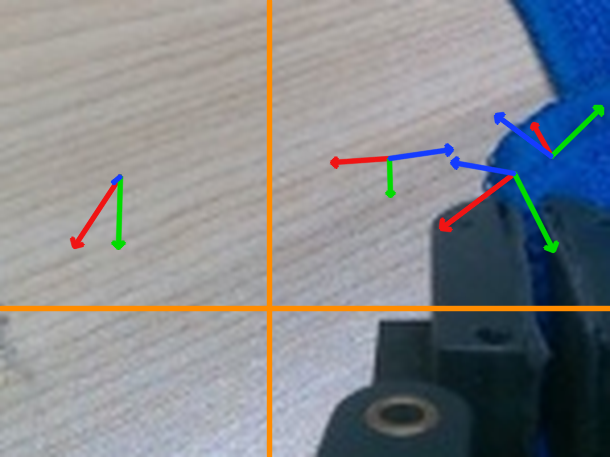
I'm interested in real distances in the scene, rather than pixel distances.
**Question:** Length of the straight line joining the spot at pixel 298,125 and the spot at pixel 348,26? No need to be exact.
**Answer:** 22 millimetres

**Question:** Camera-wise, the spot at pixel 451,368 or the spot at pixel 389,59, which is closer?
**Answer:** the spot at pixel 451,368

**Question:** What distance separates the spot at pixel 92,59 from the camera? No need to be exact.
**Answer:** 156 millimetres

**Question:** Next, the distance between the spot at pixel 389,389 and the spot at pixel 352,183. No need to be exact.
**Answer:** 70 millimetres

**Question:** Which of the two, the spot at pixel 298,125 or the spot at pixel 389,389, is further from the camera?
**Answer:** the spot at pixel 298,125

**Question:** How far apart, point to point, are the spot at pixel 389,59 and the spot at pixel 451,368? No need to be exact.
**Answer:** 86 millimetres

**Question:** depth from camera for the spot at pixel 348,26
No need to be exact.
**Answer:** 156 millimetres

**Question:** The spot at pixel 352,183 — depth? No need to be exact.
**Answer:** 142 millimetres

